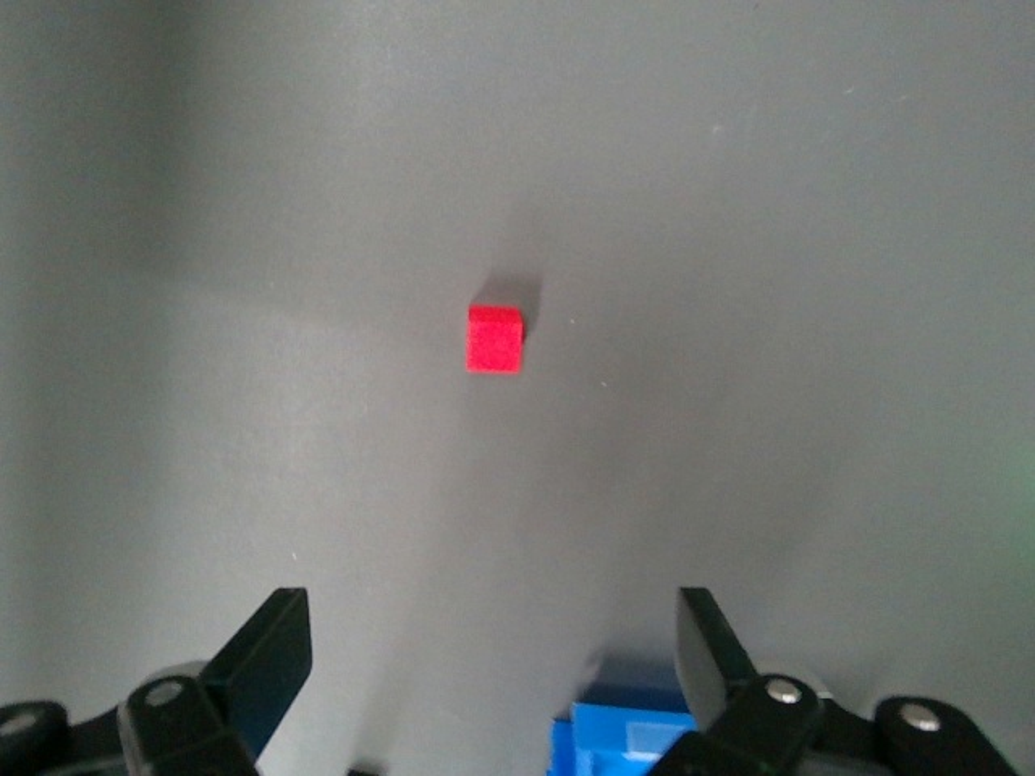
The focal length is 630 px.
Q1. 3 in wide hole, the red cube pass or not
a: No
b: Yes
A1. b

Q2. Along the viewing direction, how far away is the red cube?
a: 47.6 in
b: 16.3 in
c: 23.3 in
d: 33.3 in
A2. b

